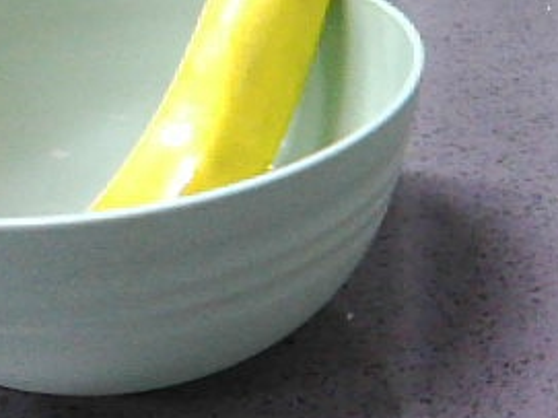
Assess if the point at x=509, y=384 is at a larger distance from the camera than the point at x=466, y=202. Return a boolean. False
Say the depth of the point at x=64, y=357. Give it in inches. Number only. 10.5
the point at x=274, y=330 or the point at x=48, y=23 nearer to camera point at x=274, y=330
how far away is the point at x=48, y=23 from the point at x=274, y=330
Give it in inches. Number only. 6.9
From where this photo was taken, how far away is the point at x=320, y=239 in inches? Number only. 10.5
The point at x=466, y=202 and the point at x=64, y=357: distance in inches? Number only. 8.0
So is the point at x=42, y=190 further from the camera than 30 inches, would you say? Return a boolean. False
